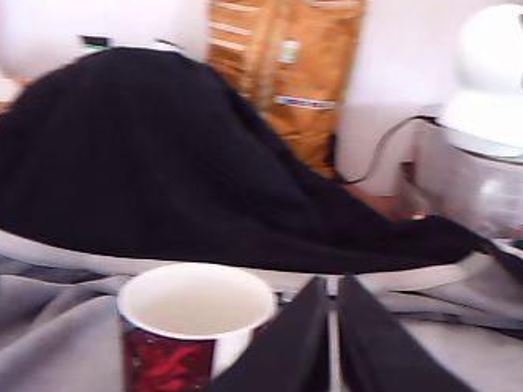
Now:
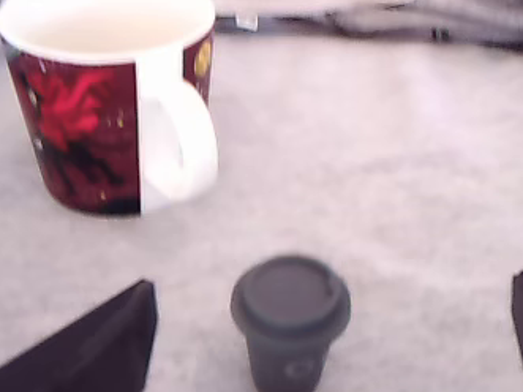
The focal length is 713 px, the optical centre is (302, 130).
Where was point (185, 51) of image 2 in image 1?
[252, 331]
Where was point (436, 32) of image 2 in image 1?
[448, 316]
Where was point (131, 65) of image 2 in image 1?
[213, 341]
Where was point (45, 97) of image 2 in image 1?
[146, 363]
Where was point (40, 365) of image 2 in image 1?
on the gripper
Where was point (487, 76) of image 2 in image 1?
[490, 359]
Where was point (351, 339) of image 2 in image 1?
out of view
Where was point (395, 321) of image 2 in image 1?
out of view
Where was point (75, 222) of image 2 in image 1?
out of view
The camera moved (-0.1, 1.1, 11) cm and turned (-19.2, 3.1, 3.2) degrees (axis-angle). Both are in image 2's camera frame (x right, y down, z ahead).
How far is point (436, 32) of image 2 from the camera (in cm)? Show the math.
Same point in image 1: (448, 316)
Lens distortion: small
With the camera's turn undone = (448, 316) rotated by (19.2, -3.1, -3.2) degrees = (408, 65)
Parallax in y = 65 - 32 = 33 px
Pixels from centre = 65 - 130 = -65 px
Depth = (focal length * move down - pixels from centre * move ahead) / parallax = (713 * 1.1 - (-65) * 11) / 33 = (784.3 - (-715)) / 33 = 1499.3 / 33 = 45.4 cm
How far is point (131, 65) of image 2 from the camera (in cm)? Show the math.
Same point in image 1: (213, 341)
Lens distortion: small
With the camera's turn undone = (213, 341) rotated by (19.2, -3.1, -3.2) degrees = (183, 102)
Parallax in x = 183 - 131 = 52 px
Pixels from centre = 183 - 302 = -119 px
Depth = (focal length * move right - pixels from centre * move ahead) / parallax = (713 * (-0.1) - (-119) * 11) / 52 = (-71.3 - (-1309)) / 52 = 1237.7 / 52 = 23.8 cm
